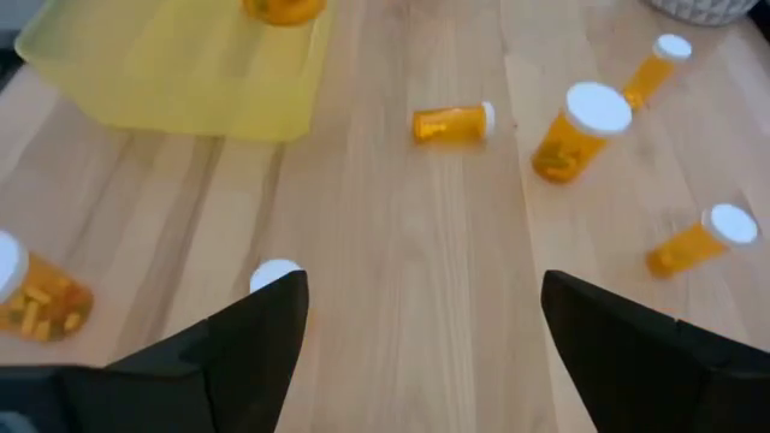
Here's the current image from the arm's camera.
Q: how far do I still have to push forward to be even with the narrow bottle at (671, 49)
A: 23.6 cm
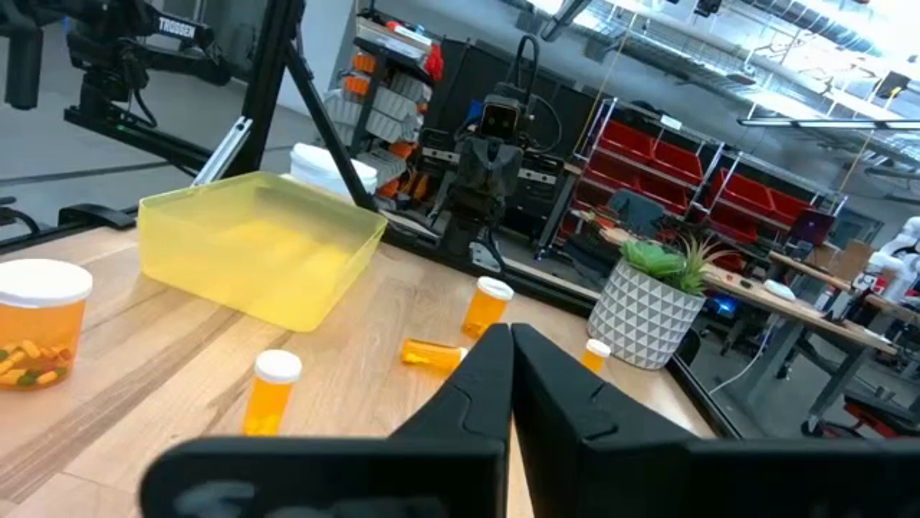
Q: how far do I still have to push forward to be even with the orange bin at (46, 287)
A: 14.1 cm
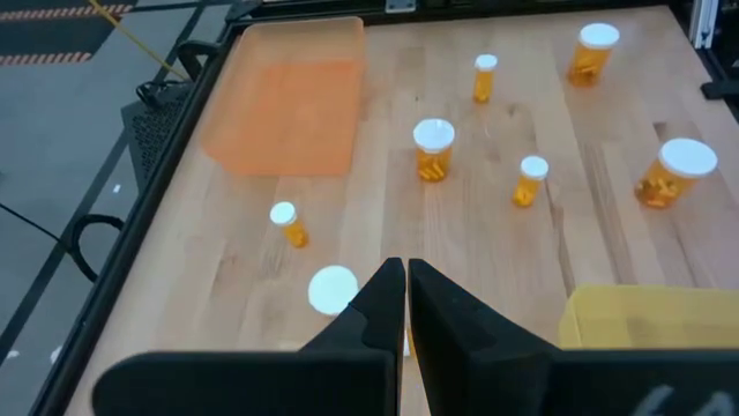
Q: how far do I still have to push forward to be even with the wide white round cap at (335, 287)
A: 18.9 cm
